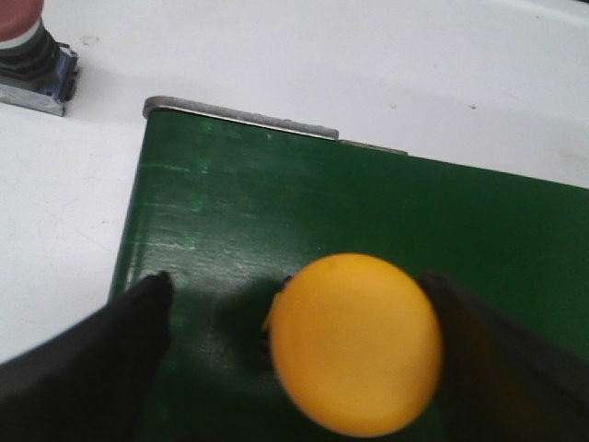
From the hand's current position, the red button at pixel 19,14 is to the left.
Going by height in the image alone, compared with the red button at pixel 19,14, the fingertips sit lower.
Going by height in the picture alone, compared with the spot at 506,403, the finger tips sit higher.
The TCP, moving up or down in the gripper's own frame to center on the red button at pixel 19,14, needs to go 7.8 cm up.
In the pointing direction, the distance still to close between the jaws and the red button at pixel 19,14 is 9.6 cm.
